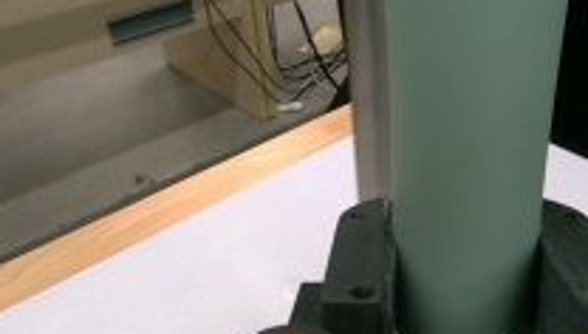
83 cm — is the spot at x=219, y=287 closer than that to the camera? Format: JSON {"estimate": true}
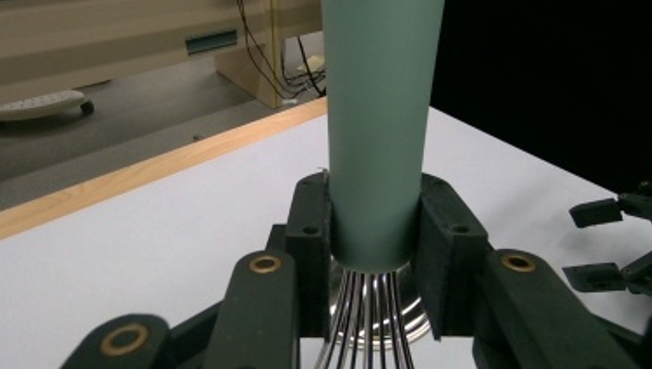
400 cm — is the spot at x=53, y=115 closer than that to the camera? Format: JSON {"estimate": true}
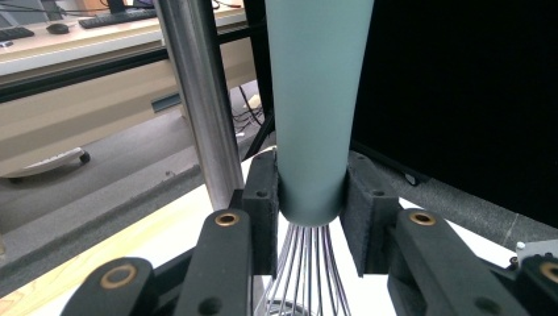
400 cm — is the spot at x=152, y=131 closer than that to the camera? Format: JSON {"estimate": true}
